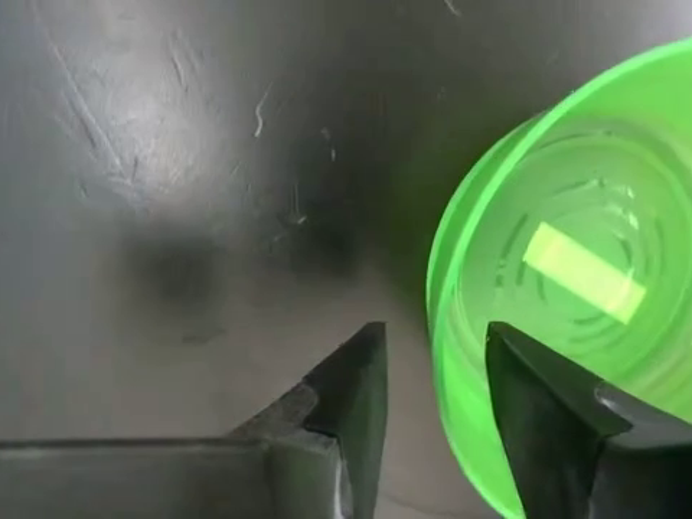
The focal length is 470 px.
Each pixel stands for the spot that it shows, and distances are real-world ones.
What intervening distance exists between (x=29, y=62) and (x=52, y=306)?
5.2 centimetres

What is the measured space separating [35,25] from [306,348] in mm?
90

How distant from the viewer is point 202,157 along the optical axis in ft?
0.362

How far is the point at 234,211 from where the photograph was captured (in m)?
0.113

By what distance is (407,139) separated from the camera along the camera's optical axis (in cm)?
11.6

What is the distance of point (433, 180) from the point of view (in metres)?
0.119

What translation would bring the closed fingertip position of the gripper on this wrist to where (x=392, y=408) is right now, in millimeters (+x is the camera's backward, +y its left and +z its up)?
(-23, 8, -22)

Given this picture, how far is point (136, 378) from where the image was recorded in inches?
4.61

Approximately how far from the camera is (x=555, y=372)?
0.075m

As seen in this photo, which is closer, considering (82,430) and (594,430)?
(594,430)

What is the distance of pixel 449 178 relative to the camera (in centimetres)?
11.9

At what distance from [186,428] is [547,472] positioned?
0.296 feet

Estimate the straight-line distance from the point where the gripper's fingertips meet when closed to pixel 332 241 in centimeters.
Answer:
3.6

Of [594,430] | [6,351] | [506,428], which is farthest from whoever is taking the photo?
[6,351]

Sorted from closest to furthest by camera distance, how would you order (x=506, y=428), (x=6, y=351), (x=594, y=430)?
(x=594, y=430) < (x=506, y=428) < (x=6, y=351)

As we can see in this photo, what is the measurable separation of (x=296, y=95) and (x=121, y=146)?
39 millimetres

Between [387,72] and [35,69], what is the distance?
7.4 centimetres

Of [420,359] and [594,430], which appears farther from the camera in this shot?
[420,359]

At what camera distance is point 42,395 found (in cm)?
11.7

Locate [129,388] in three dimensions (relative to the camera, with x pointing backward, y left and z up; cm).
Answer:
(-11.8, 5.2, -3.1)

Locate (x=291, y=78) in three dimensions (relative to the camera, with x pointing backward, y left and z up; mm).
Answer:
(-109, 12, 42)

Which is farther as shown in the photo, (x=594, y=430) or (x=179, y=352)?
(x=179, y=352)

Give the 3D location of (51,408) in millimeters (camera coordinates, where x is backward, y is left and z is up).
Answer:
(-118, 70, -36)

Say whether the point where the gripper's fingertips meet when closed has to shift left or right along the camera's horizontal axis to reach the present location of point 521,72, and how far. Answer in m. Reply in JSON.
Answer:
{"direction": "right", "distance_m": 0.024}

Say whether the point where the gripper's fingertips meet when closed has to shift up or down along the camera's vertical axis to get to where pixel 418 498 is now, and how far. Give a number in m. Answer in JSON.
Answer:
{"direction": "down", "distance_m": 0.052}

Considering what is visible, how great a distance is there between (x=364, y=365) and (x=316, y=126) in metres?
0.060

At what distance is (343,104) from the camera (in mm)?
112
